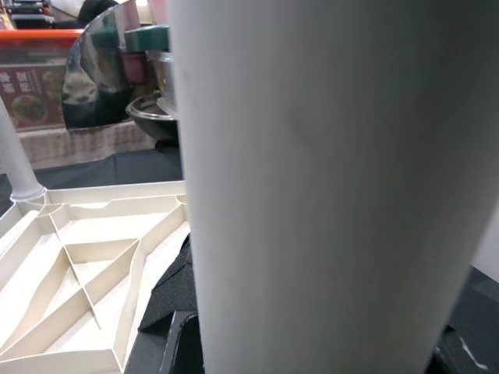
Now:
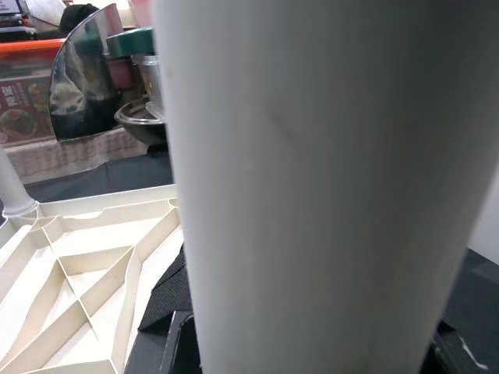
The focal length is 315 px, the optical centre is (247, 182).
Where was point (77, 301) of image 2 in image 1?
[81, 289]
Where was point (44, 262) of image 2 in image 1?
[49, 249]
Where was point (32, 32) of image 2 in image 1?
[51, 21]
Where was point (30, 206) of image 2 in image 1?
[38, 192]
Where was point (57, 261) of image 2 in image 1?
[63, 248]
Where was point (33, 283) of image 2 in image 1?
[37, 268]
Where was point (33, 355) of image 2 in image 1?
[36, 339]
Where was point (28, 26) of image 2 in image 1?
[48, 15]
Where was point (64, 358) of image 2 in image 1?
[65, 344]
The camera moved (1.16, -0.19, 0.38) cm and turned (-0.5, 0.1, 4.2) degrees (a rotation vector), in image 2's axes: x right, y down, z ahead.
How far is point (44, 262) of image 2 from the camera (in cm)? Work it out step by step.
Match in image 1: (49, 249)
Lens distortion: small
With the camera's turn undone = (49, 249) rotated by (0.5, -0.1, -4.2) degrees = (54, 261)
Parallax in x = 54 − 44 = 10 px
Pixels from centre = 54 − 247 = -193 px
Depth = (focal length × move right − pixels from centre × move ahead) / parallax = (315 × 1.16 − (-193) × 0.38) / 10 = (365.4 − (-73.34)) / 10 = 438.74 / 10 = 43.9 cm
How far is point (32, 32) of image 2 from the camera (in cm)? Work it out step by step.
Match in image 1: (51, 21)
Lens distortion: small
With the camera's turn undone = (51, 21) rotated by (0.5, -0.1, -4.2) degrees = (38, 32)
Parallax in x = 38 − 32 = 6 px, too small to triangulate
Estimated depth ≈ 85.9 cm
